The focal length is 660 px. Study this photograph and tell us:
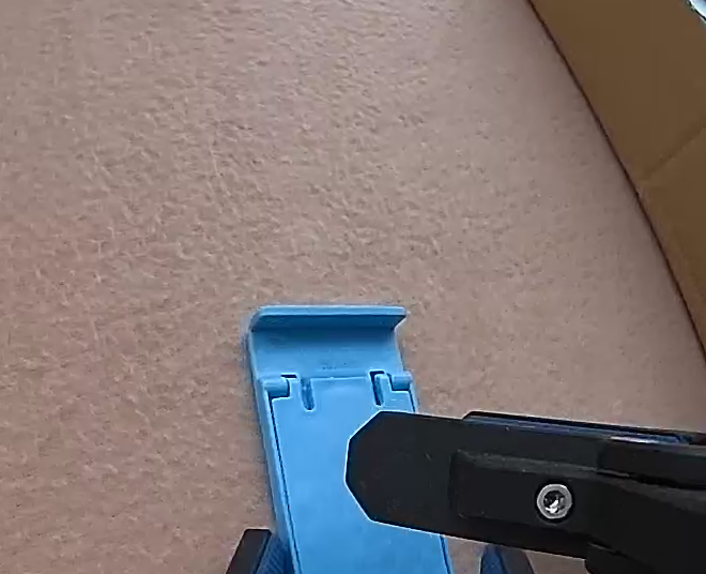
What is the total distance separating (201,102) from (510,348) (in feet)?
0.34

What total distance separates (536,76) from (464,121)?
54 mm

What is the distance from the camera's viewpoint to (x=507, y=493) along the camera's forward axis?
8.4 centimetres

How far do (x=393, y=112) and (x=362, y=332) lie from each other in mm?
76

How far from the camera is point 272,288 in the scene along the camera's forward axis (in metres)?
0.15

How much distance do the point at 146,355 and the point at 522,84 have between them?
169 millimetres

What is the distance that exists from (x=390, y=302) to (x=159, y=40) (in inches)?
3.79

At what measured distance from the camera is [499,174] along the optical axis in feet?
0.65

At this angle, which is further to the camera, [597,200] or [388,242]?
[597,200]

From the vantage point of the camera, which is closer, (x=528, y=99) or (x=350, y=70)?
(x=350, y=70)

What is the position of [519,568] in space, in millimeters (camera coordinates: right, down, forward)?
(28, 47, 100)

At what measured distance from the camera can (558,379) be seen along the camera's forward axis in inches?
6.76

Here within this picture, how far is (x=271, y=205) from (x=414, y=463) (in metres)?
0.08

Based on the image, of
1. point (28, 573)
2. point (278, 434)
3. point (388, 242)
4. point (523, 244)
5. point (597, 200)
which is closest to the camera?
point (28, 573)

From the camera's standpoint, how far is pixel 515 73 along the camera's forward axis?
0.23 meters

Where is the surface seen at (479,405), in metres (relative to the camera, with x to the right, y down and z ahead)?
(0.031, 0.029, 0.157)

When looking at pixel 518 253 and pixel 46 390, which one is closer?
pixel 46 390

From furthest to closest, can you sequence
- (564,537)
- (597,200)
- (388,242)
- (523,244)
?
(597,200) > (523,244) > (388,242) > (564,537)

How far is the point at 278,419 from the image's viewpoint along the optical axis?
13.1 cm

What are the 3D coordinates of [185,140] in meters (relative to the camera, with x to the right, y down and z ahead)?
(-0.041, -0.037, 0.156)

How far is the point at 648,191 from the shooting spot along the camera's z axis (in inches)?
8.67

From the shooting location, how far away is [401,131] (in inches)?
7.43

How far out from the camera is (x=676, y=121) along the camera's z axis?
204 millimetres
